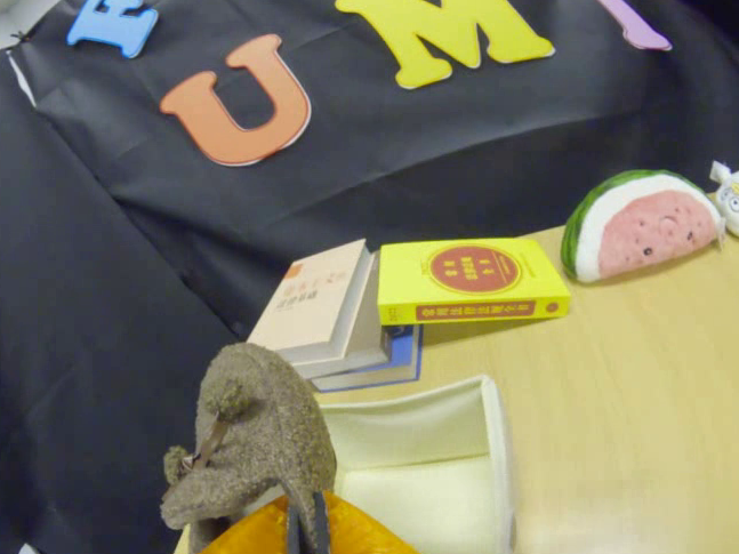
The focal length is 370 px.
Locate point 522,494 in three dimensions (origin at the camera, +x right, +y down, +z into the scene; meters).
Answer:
(0.165, 0.237, 0.283)

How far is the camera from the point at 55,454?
506 millimetres

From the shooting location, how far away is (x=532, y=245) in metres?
0.589

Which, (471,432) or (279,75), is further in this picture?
(279,75)

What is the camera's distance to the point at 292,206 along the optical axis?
32.80 inches

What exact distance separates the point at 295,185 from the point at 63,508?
3.503 feet

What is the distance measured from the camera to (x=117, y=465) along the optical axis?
627 mm

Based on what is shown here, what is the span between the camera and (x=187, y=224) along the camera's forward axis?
870 mm

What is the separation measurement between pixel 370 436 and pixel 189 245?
82.8 cm

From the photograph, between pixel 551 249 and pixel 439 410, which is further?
pixel 551 249

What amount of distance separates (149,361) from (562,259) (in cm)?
94.8

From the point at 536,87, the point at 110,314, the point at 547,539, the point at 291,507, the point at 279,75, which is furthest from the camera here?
the point at 110,314

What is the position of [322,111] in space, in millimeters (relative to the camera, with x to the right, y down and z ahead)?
(-84, -405, 698)

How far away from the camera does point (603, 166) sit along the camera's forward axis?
0.657 m

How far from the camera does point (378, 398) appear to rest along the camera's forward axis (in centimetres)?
48.7

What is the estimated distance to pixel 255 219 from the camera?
0.862 m

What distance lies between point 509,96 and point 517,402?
2.120 ft

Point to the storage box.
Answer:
(495,451)
